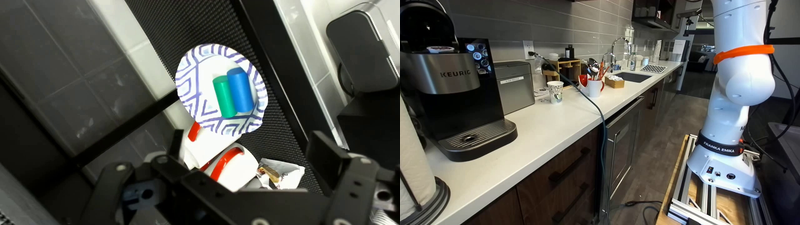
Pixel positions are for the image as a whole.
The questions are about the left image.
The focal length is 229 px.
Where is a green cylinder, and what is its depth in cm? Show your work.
Position in the image: (224, 97)
Edge pixels: (219, 76), (230, 117)
Size in the image = √((230 − 219)² + (117 − 76)²) = 42 px
True size ≈ 6.4 cm
Distance from the camera = focal length × true size ÷ size in the image = 229 × 6.4 ÷ 42 = 34.9 cm
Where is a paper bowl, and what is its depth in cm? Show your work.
Position in the image: (203, 73)
Edge pixels: (191, 48), (252, 130)
Size in the image = √((252 − 191)² + (130 − 48)²) = 102 px
True size ≈ 14.5 cm
Distance from the camera = focal length × true size ÷ size in the image = 229 × 14.5 ÷ 102 = 32.6 cm
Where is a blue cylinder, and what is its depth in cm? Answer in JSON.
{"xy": [240, 91], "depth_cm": 31.4}
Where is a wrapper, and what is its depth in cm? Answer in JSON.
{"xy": [284, 172], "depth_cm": 38.5}
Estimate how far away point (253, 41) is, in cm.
28.2
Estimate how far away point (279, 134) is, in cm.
35.6
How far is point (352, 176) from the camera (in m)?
0.095
